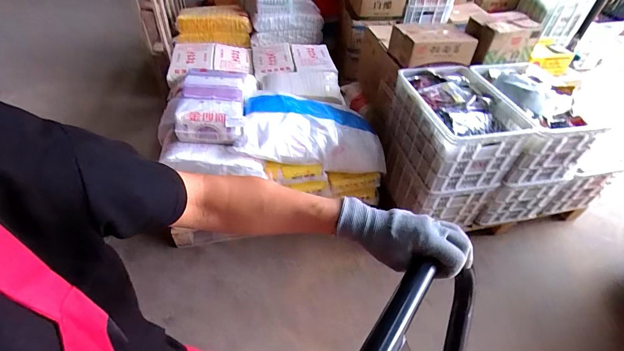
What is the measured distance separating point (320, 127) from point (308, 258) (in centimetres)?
63.7

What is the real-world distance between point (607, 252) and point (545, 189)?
657 millimetres

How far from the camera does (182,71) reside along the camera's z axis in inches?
70.96

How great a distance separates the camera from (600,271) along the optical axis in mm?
1599

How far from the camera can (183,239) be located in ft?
5.105

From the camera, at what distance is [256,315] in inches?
53.22

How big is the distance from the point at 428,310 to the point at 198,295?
1.041 m

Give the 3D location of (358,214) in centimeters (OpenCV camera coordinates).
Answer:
(5.5, 4.6, 36.4)

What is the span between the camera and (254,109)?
138.9 cm

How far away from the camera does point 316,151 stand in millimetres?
1390

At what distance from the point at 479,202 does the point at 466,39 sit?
2.565ft

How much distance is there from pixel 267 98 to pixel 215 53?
33.86 inches

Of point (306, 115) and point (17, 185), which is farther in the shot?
point (306, 115)

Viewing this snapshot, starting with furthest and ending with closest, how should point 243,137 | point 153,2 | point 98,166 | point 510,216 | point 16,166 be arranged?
point 153,2 → point 510,216 → point 243,137 → point 98,166 → point 16,166

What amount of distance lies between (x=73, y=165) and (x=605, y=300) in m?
2.156

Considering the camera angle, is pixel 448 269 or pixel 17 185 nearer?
pixel 17 185

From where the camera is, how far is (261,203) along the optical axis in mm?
355

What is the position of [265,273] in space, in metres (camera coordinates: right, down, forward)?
(-0.224, 0.475, 1.491)

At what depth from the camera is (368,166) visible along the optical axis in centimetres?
157.8

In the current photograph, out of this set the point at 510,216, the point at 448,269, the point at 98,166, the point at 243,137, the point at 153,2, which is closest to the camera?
the point at 98,166

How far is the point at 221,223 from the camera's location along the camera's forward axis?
0.365m

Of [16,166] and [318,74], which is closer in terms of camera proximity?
[16,166]

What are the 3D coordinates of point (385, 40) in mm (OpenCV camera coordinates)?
(464, -845, 1931)
